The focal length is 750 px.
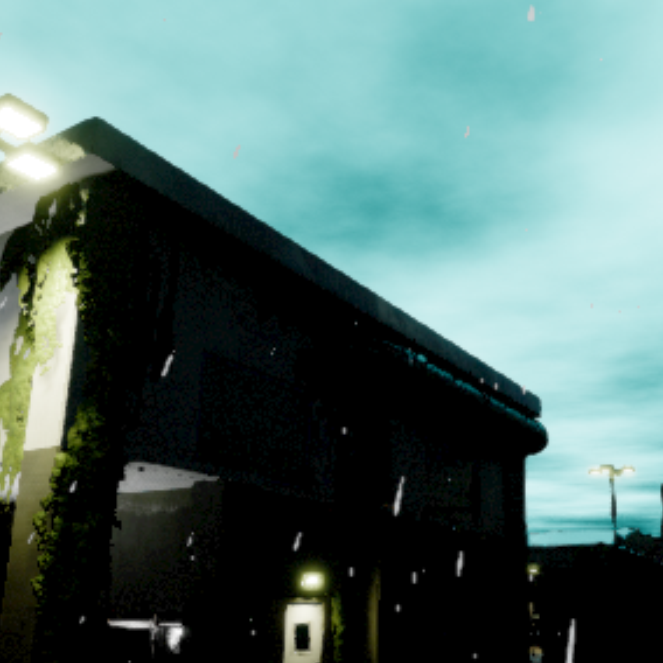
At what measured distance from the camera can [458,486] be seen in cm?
2561

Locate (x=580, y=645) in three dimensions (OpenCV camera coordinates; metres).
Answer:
(5.65, 7.16, 15.89)

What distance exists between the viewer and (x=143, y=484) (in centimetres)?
1666

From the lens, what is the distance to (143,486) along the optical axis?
17028mm

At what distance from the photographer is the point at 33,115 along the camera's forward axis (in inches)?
486

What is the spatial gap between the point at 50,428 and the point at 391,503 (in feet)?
34.8

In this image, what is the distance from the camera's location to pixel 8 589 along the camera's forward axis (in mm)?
12227

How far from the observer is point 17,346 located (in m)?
15.1

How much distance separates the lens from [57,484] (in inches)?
485

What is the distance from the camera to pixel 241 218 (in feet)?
54.2

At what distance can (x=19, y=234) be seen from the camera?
53.0 ft

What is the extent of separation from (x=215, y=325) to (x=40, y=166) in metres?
4.92

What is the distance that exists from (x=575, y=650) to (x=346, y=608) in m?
5.81

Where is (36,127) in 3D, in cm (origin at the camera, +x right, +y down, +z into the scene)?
(-458, -310, 1251)

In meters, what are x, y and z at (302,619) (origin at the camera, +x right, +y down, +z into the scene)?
(-0.66, 7.03, 17.47)
